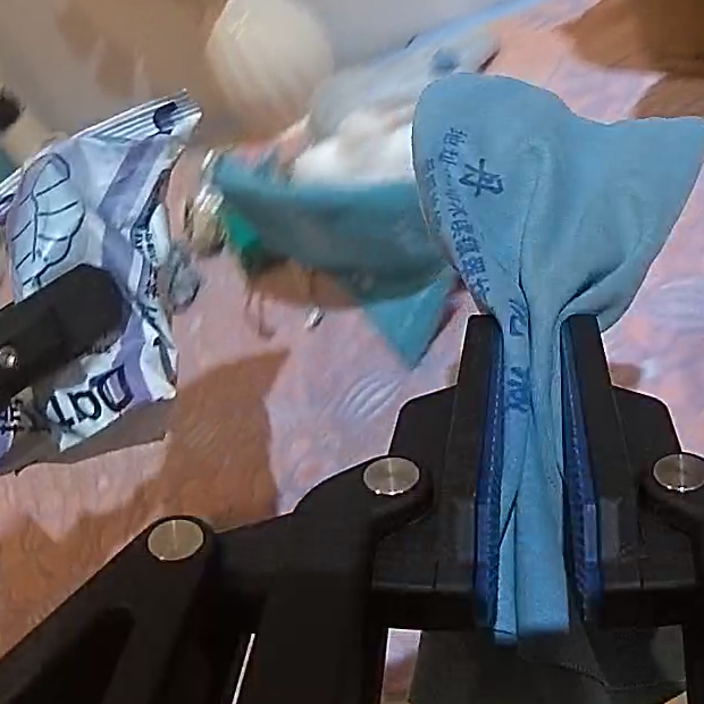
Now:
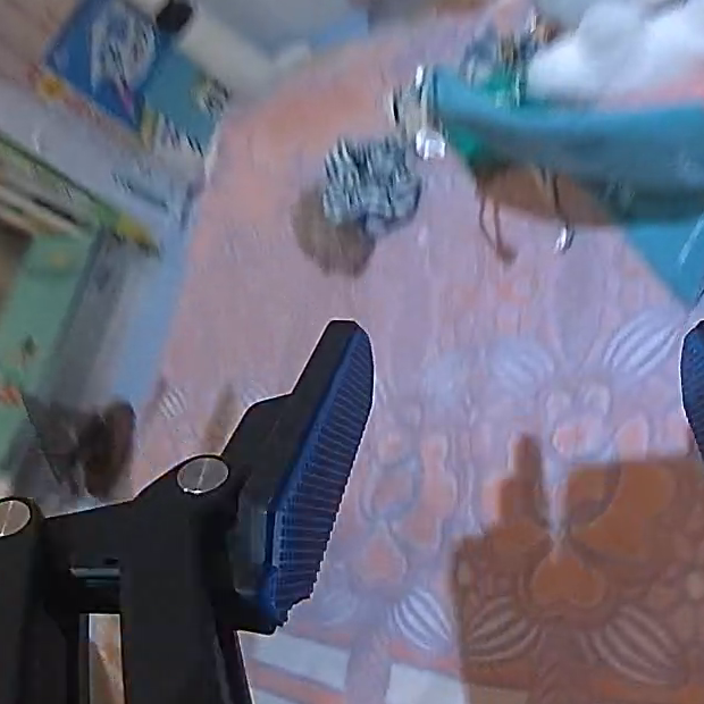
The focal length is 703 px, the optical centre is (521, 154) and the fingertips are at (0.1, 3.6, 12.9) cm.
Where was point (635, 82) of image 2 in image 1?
[376, 175]
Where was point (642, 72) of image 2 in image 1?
[384, 167]
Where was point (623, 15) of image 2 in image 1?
[374, 123]
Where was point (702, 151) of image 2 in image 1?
[419, 221]
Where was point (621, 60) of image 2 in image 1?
[367, 157]
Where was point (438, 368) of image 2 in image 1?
[199, 427]
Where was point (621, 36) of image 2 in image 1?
[369, 138]
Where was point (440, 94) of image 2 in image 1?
[220, 174]
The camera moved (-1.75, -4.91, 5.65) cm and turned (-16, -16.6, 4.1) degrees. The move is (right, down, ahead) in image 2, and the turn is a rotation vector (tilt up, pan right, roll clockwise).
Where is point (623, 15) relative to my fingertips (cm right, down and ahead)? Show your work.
Match in image 1: (374, 123)
Lens distortion: small
With the camera's turn undone = (374, 123) rotated by (16, 16.6, -4.1) degrees = (570, -76)
Disparity in y = -76 − 15 = -91 px
Pixels from centre = -76 − 154 = -230 px
Depth = (focal length × move down − pixels from centre × move ahead) / disparity = (703 × (-4.91) − (-230) × 5.65) / (-91) = (-3451.73 − (-1299.5)) / (-91) = -2152.23 / (-91) = 23.7 cm
Right of the camera ≈ 3.5 cm
Down from the camera ≈ -4.8 cm
From the fingertips = (right, down, depth) − fingertips = (3.5, -4.8, 23.7) − (0.1, 3.6, 12.9) = (3.4, -8.4, 10.8) cm
Between the fingers? no
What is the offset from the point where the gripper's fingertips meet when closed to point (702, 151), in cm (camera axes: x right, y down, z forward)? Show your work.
Match in image 1: (419, 221)
Lens distortion: small
With the camera's turn undone = (419, 221) rotated by (16, 16.6, -4.1) degrees = (623, 22)
Disparity in y = 22 − 151 = -129 px
Pixels from centre = 22 − 154 = -132 px
Depth = (focal length × move down − pixels from centre × move ahead) / disparity = (703 × (-4.91) − (-132) × 5.65) / (-129) = (-3451.73 − (-745.8)) / (-129) = -2705.93 / (-129) = 21.0 cm
Right of the camera = (x − centre x) × depth / focal length = (702 − 521) × 21.0 / 703 = 5.4 cm
Down from the camera = (y − centre y) × depth / focal length = (151 − 154) × 21.0 / 703 = -0.1 cm
From the fingertips = (right, down, depth) − fingertips = (5.4, -0.1, 21.0) − (0.1, 3.6, 12.9) = (5.3, -3.7, 8.1) cm
Between the fingers? no
